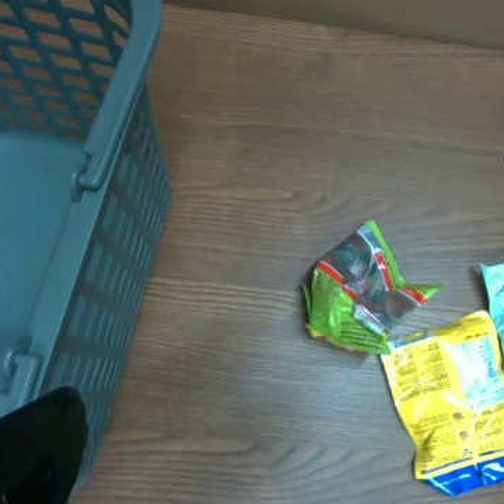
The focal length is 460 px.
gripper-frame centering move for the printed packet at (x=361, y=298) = Right 44 millimeters and down 178 millimeters.
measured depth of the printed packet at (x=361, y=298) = 473 millimeters.
